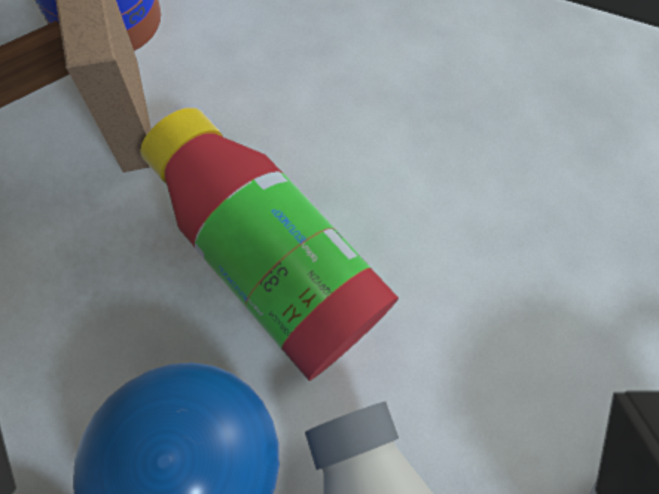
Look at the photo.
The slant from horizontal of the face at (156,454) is 7°.
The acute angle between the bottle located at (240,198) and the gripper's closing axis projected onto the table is 47°.
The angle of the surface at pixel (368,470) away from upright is 70°.
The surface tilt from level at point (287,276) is 19°.
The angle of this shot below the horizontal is 70°.
